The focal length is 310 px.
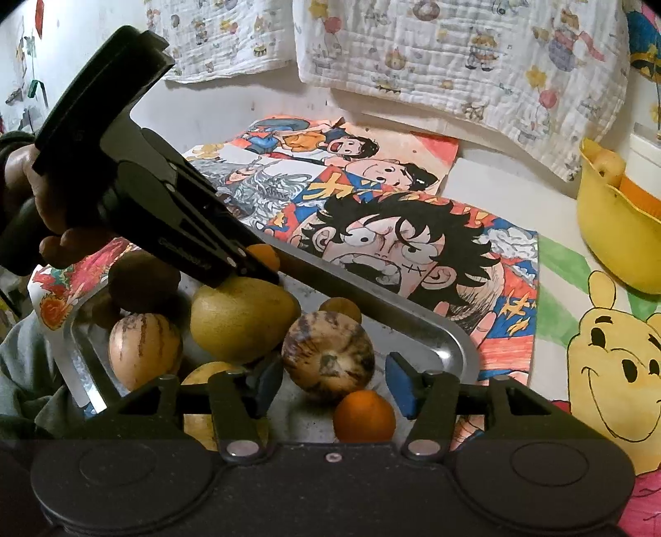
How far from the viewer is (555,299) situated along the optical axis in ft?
0.733

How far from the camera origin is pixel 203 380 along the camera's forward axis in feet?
0.414

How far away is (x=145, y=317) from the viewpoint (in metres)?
0.168

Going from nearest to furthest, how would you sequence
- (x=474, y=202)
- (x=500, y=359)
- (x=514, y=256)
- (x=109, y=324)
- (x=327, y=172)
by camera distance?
1. (x=500, y=359)
2. (x=109, y=324)
3. (x=514, y=256)
4. (x=474, y=202)
5. (x=327, y=172)

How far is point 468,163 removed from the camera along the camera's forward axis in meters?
0.399

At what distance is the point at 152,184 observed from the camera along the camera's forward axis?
5.41 inches

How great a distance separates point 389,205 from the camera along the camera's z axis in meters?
0.322

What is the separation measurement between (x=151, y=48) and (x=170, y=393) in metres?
0.134

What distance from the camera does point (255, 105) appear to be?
54.5cm

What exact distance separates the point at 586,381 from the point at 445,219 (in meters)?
0.208

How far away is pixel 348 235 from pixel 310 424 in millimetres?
181

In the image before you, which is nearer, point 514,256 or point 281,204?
point 514,256

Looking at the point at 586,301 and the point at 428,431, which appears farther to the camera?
the point at 586,301

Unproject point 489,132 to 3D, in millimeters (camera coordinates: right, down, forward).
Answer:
(219, -214, 358)

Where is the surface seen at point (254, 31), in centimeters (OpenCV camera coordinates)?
(-13.8, -43.9, 38.8)

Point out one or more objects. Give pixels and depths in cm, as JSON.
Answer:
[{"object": "rectangular steel tray", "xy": [450, 343], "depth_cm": 19.2}, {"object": "striped tan melon", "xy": [328, 355], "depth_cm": 13.9}]

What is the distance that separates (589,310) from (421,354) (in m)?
0.182

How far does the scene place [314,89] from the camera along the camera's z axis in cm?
46.5
